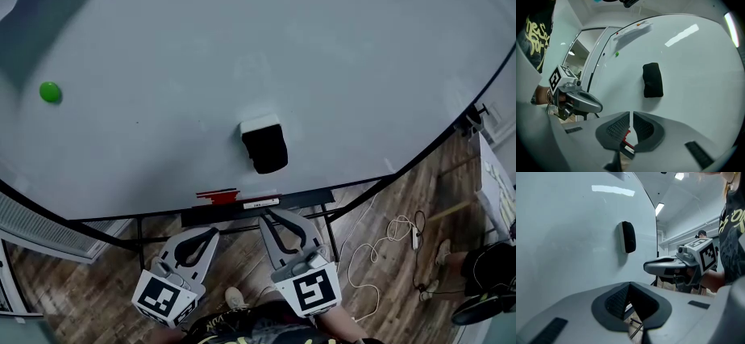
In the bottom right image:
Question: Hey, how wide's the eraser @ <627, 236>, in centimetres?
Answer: 5

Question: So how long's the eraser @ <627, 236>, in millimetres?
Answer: 104

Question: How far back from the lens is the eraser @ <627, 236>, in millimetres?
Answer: 203

